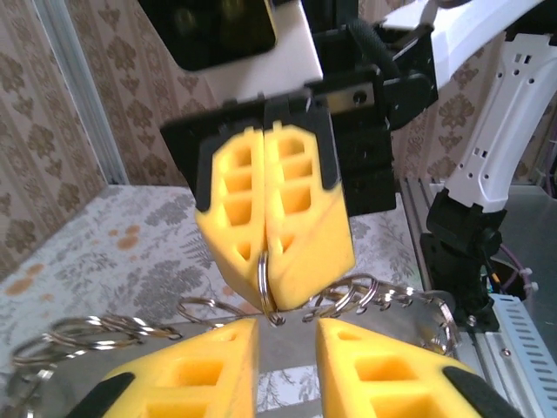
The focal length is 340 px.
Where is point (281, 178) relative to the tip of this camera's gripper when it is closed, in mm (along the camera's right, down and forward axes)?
(-2, -45, 22)

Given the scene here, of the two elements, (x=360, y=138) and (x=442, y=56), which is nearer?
(x=360, y=138)

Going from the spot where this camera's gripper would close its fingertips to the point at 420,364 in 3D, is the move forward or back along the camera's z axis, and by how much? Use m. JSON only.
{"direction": "back", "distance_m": 0.027}

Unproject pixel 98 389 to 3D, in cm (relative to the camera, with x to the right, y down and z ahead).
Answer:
(-3.3, 3.2, 6.0)

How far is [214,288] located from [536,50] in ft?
1.66

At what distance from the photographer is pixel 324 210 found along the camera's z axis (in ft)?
0.34

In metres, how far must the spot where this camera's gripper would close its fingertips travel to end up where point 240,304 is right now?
0.44

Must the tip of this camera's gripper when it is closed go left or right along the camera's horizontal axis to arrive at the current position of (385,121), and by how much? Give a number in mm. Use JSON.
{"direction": "right", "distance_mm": 46}

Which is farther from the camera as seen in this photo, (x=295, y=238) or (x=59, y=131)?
(x=59, y=131)

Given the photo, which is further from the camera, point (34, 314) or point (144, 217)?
point (144, 217)

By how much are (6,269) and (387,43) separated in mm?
741

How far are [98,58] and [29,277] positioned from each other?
481mm

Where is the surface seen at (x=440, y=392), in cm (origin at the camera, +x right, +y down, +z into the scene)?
(2.8, 3.2, 5.8)

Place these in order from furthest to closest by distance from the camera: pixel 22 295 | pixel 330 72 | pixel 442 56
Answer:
1. pixel 22 295
2. pixel 442 56
3. pixel 330 72

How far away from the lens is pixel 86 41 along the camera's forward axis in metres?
0.73

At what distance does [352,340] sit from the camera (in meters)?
0.08

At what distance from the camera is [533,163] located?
712 mm

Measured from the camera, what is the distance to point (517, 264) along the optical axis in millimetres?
525

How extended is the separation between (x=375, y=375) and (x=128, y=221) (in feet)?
2.39

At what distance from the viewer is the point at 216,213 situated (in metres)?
0.11

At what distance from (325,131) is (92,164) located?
34.60 inches

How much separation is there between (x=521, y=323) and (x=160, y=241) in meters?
0.60

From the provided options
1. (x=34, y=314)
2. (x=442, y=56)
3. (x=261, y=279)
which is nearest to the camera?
(x=261, y=279)

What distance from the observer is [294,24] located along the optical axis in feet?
0.45

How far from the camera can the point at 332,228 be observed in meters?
0.10

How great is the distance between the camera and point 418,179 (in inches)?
30.58

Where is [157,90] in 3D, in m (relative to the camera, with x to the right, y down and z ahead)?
(-0.282, -0.270, 0.764)
